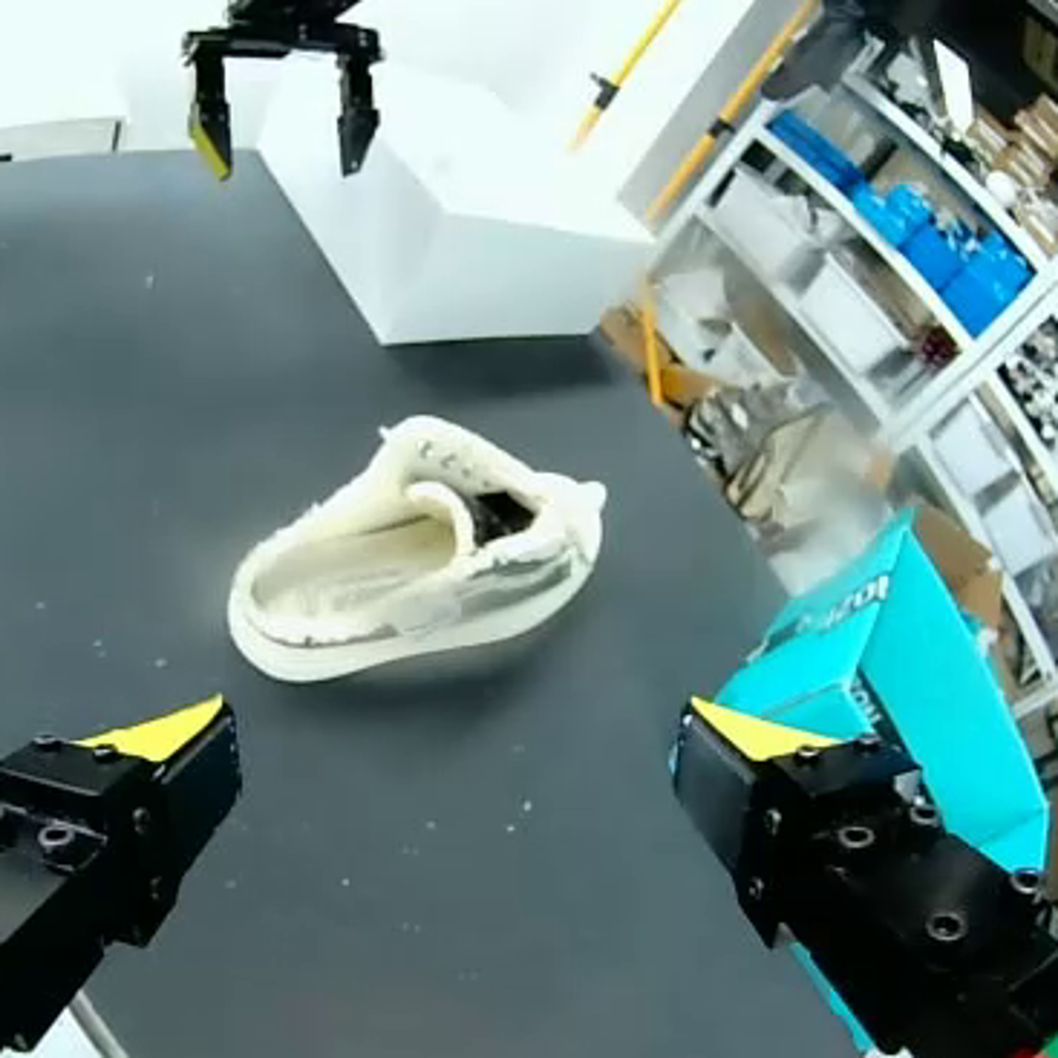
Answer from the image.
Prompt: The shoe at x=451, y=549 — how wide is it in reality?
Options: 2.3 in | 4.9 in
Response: 4.9 in

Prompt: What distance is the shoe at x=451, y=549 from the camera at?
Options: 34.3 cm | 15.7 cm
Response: 34.3 cm

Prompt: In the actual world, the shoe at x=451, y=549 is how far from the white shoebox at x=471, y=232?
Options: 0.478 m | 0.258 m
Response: 0.258 m

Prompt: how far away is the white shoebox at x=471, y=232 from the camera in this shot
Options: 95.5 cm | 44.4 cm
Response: 44.4 cm

